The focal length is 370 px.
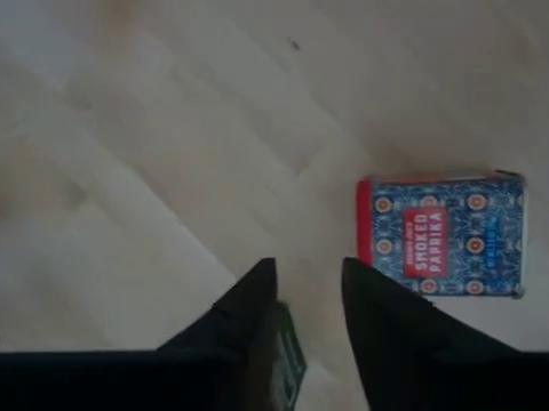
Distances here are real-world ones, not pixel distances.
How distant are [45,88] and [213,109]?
5.57 inches

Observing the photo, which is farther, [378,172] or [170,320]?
[170,320]

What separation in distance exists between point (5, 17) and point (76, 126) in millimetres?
101

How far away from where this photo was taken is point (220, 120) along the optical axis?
25.6cm

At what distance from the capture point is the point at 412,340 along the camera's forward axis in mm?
62

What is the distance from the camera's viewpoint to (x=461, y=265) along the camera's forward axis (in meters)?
0.189

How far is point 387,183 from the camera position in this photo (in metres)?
0.198

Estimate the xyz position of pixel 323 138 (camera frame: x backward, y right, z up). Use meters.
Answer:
(-0.241, 0.032, 0.043)

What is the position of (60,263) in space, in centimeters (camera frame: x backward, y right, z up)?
(-31.1, -18.1, -4.9)

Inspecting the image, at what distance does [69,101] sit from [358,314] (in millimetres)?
284

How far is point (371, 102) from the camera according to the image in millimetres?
231

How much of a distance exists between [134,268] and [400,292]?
10.10 inches

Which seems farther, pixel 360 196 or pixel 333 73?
pixel 333 73

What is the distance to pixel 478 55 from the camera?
21.2 cm

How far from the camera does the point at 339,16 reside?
0.227 metres

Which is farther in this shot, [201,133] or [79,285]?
[79,285]

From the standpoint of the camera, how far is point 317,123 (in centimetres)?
24.1

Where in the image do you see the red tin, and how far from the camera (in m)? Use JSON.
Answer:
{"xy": [440, 233], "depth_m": 0.189}
